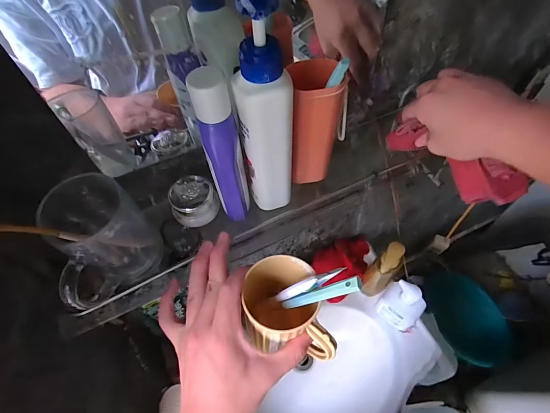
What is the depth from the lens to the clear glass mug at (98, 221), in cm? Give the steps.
Edge pixels: (69, 177), (130, 283)
Actual span parallel to the image plane ≈ 11.9 cm
Apparent span = √((130 − 69)² + (283 − 177)²) = 122 px
Focal length ≈ 310 px
Depth = focal length × actual span ÷ apparent span = 310 × 11.9 ÷ 122 = 30.2 cm
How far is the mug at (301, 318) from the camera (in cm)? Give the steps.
Edge pixels: (274, 255), (274, 352)
Actual span parallel to the image plane ≈ 11.1 cm
Apparent span = 352 − 255 = 97 px
Depth = focal length × actual span ÷ apparent span = 310 × 11.1 ÷ 97 = 35.5 cm
